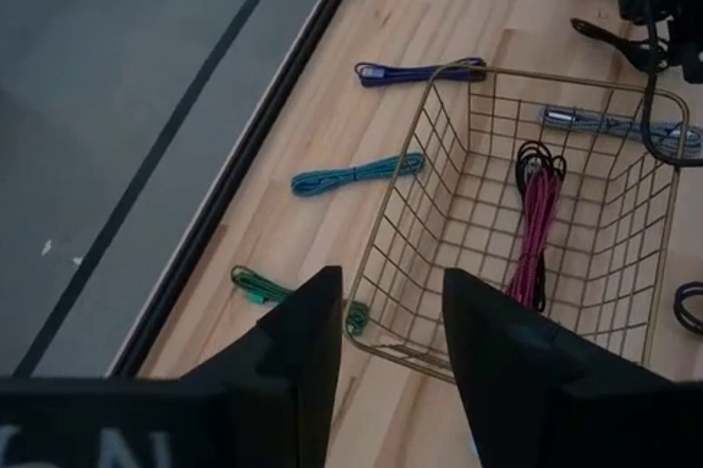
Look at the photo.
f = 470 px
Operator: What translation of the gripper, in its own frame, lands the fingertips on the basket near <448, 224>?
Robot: Right 9.1 cm, down 13.6 cm, forward 39.1 cm.
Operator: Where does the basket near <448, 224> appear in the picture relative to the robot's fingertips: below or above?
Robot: Above.
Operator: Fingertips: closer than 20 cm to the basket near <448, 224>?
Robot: No.
